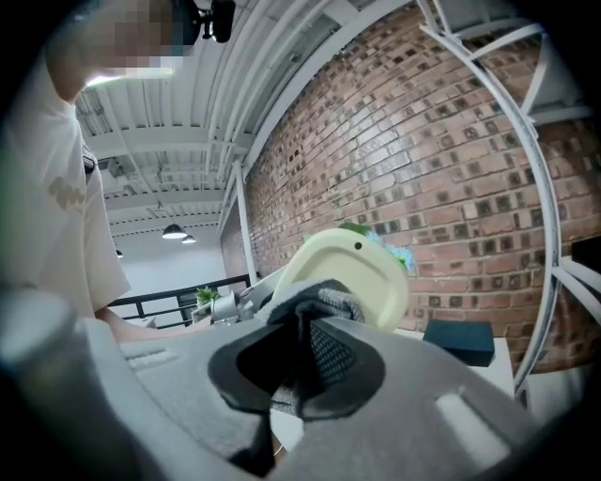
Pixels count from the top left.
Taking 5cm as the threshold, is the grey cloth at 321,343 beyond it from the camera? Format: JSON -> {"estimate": true}
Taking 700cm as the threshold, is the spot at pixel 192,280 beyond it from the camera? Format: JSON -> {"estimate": false}
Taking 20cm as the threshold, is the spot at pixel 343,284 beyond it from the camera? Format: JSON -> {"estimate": false}
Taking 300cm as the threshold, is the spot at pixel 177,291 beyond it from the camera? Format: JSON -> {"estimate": false}
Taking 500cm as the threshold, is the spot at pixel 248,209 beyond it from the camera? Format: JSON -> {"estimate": false}
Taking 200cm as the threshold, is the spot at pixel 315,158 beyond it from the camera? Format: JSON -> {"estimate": false}
